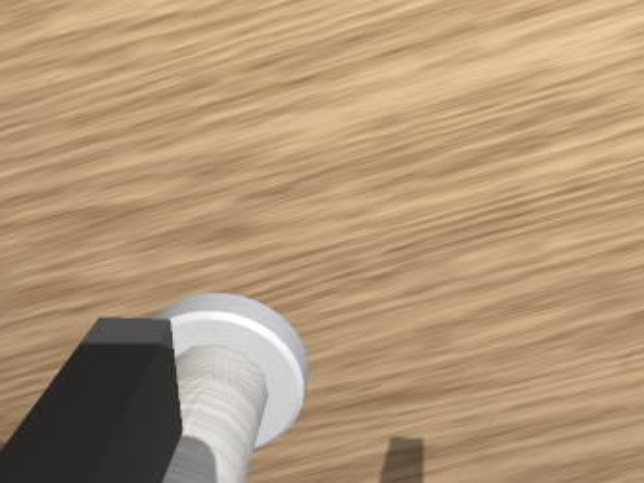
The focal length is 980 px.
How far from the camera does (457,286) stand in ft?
1.645

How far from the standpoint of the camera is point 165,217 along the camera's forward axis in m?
0.502

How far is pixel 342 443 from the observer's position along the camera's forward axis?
55.8cm

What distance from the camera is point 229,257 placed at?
0.509 meters
